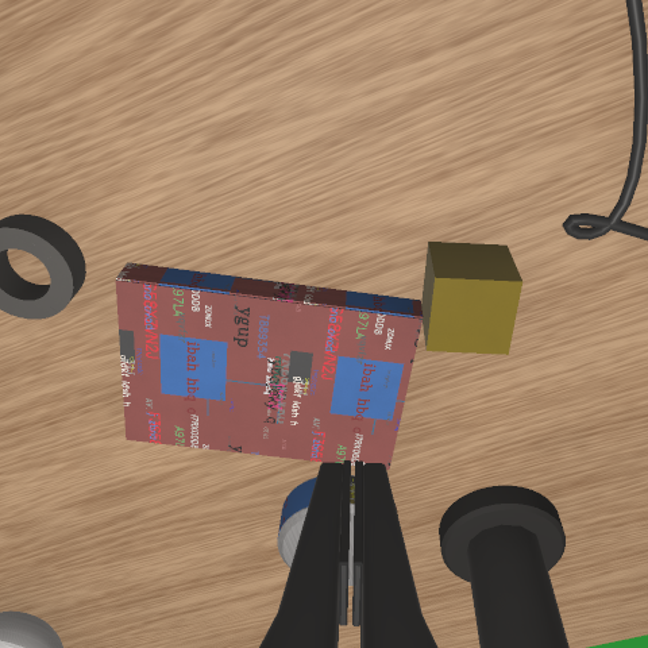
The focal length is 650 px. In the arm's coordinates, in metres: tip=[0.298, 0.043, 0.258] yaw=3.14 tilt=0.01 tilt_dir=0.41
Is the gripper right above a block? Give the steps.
Block: pixel (470, 297)
Spot straight below the gripper: (364, 132)
Error right in the picture: about 0.057 m
Error up in the picture: about -0.071 m
Picture right, in the arm's axes = (cos(yaw), sin(yaw)) = (cos(3.14), sin(3.14)) = (-1.000, 0.002)
Picture up, in the arm's axes = (-sin(yaw), cos(yaw)) = (-0.002, -1.000)
Move = error right * picture right + error up * picture up = 0.057 * (-1.000, 0.002) + (-0.071) * (-0.002, -1.000) = (-0.057, 0.071) m
New position = tip + move = (0.298, 0.043) + (-0.057, 0.071) = (0.241, 0.114) m
Length of the move = sqrt((-0.057)^2 + 0.071^2) = 0.091 m
Lined up (within 0.02 m)? 0.091 >= 0.02, so no
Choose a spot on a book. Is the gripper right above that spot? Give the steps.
Book: pixel (263, 365)
Spot straight below the gripper: (364, 132)
Error right in the picture: about -0.056 m
Error up in the picture: about -0.133 m
Picture right, in the arm's axes = (cos(yaw), sin(yaw)) = (cos(3.14), sin(3.14)) = (-1.000, 0.002)
Picture up, in the arm's axes = (-sin(yaw), cos(yaw)) = (-0.002, -1.000)
Move = error right * picture right + error up * picture up = -0.056 * (-1.000, 0.002) + (-0.133) * (-0.002, -1.000) = (0.056, 0.133) m
New position = tip + move = (0.298, 0.043) + (0.056, 0.133) = (0.354, 0.176) m
Length of the move = sqrt(0.056^2 + 0.133^2) = 0.144 m
Lined up (within 0.02 m)? 0.144 >= 0.02, so no
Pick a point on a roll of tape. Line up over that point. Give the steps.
Roll of tape: pixel (10, 282)
Spot straight below the gripper: (364, 132)
Error right in the picture: about -0.200 m
Error up in the picture: about -0.087 m
Picture right, in the arm's axes = (cos(yaw), sin(yaw)) = (cos(3.14), sin(3.14)) = (-1.000, 0.002)
Picture up, in the arm's axes = (-sin(yaw), cos(yaw)) = (-0.002, -1.000)
Move = error right * picture right + error up * picture up = -0.200 * (-1.000, 0.002) + (-0.087) * (-0.002, -1.000) = (0.200, 0.087) m
New position = tip + move = (0.298, 0.043) + (0.200, 0.087) = (0.498, 0.130) m
Length of the move = sqrt(0.200^2 + 0.087^2) = 0.218 m
Lined up before the move (within 0.02 m)? 0.218 >= 0.02, so no
